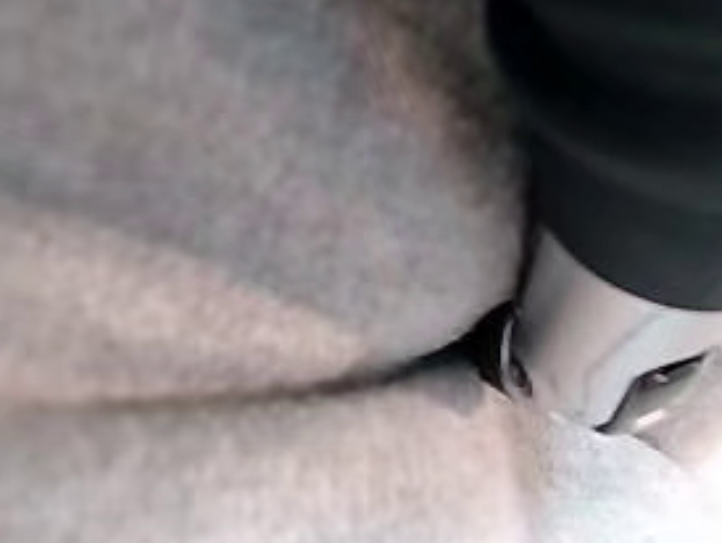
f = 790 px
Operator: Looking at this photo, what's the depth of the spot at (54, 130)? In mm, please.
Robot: 62 mm
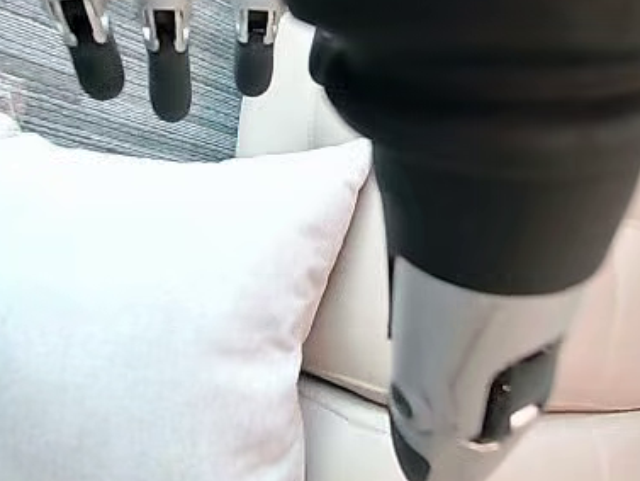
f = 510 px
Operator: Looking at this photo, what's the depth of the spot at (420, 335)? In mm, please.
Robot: 84 mm
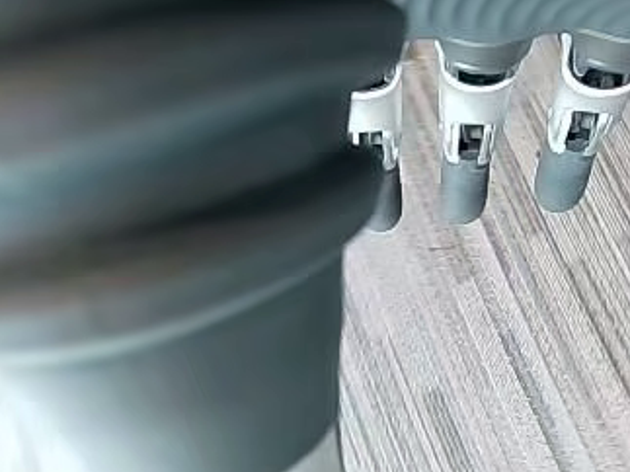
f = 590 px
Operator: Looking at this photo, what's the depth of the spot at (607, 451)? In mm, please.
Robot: 569 mm
